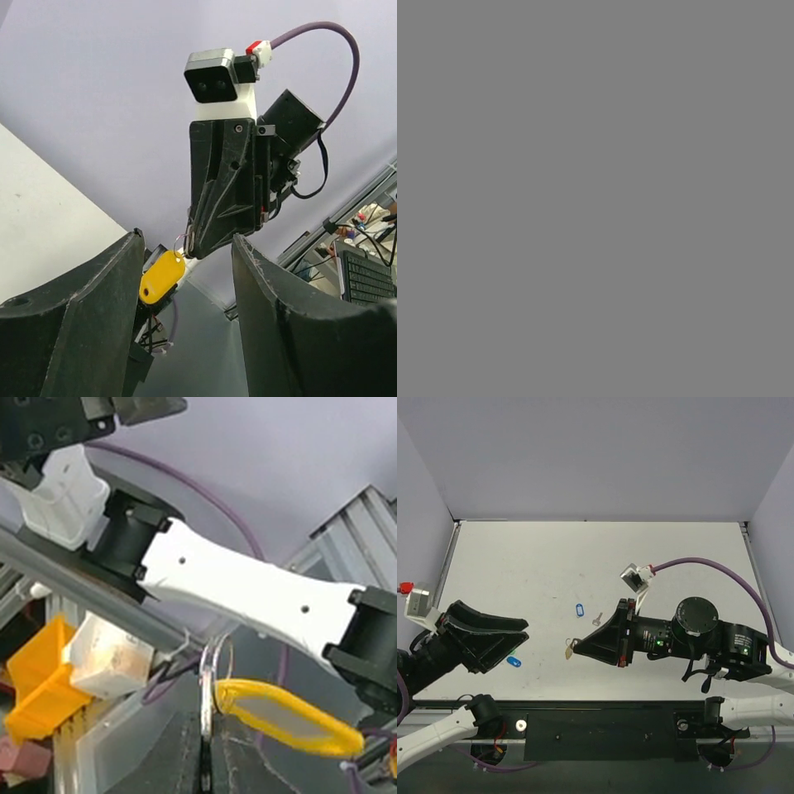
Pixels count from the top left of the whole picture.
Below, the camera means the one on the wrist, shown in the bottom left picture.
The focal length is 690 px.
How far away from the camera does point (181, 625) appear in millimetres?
878

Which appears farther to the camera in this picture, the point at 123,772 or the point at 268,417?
the point at 123,772

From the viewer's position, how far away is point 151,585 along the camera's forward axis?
58.4 cm

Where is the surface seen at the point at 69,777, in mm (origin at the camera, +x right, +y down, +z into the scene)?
(-183, 258, 966)

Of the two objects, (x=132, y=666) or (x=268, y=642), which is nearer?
(x=268, y=642)

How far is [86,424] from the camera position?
25.4cm

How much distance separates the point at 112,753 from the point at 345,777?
0.386m

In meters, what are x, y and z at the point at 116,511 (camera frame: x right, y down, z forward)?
(-0.070, -0.071, 0.595)

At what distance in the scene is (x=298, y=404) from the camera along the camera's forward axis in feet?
2.319

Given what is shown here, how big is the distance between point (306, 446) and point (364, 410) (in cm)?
7.0

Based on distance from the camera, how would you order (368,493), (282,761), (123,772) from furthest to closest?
(123,772), (368,493), (282,761)

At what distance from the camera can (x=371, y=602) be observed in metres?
0.509

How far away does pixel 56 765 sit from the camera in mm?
1004

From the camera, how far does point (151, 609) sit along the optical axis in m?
0.858

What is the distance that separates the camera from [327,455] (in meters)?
0.755

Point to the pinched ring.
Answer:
[219,670]

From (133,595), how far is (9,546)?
6.92 inches

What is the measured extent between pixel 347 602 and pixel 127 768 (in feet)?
1.535
